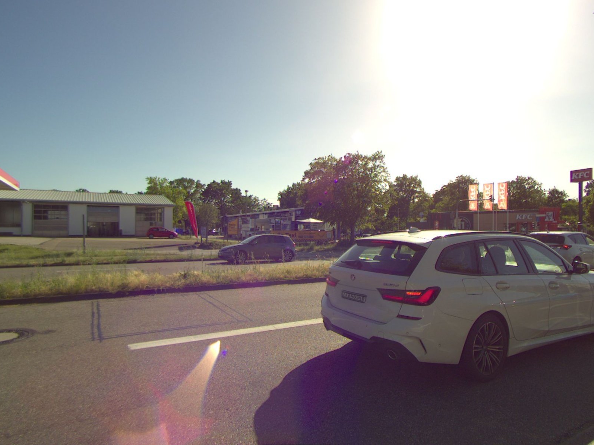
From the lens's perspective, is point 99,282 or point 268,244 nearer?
point 99,282

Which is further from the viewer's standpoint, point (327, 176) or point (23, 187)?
point (23, 187)

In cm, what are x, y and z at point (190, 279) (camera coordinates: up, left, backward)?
(-129, 249, -861)

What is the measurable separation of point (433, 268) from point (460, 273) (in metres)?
0.35

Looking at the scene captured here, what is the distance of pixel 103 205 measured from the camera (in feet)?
169

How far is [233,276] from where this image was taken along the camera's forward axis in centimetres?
918

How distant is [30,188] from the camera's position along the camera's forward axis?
53730 millimetres

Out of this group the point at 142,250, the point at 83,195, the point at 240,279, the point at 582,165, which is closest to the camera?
the point at 240,279

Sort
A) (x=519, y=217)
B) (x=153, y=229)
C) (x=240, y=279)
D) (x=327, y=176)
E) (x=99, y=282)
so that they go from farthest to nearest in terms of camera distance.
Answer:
1. (x=519, y=217)
2. (x=153, y=229)
3. (x=327, y=176)
4. (x=240, y=279)
5. (x=99, y=282)

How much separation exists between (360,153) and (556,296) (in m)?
29.5

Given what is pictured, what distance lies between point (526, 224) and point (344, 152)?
5737cm

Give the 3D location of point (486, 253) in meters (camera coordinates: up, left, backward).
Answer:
(-0.32, -2.05, -3.91)

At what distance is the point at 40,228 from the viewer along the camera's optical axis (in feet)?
156

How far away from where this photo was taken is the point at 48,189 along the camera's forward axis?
54.3 metres

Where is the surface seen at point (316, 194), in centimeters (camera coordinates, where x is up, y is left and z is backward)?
(231, -167, -3071)

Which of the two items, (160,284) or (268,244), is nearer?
(160,284)

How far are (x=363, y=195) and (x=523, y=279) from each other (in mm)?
31514

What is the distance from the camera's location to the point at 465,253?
5896 millimetres

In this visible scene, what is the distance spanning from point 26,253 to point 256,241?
13.1 m

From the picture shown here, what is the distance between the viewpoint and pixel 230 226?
35.6m

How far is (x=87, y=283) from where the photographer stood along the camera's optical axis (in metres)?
7.69

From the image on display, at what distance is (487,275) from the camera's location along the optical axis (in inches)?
148

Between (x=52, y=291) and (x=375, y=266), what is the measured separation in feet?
21.8
